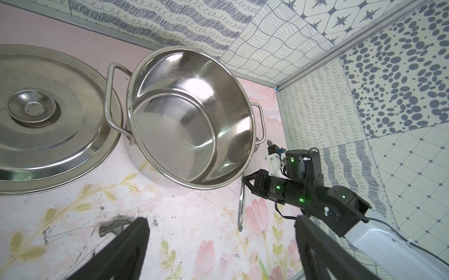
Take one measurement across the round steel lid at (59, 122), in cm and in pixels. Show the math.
True size ≈ 26.1 cm
Opposite edges: (59, 52), (59, 186)
Size in the image = 186 - 52 = 134 px
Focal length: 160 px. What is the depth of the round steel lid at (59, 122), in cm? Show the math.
Depth = focal length × true size / size in the image = 160 × 26.1 / 134 = 31.2 cm
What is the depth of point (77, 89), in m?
0.328
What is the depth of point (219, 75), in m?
0.379
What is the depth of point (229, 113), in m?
0.430
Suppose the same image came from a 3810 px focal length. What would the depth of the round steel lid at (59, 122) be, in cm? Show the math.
Depth = focal length × true size / size in the image = 3810 × 26.1 / 134 = 742.1 cm
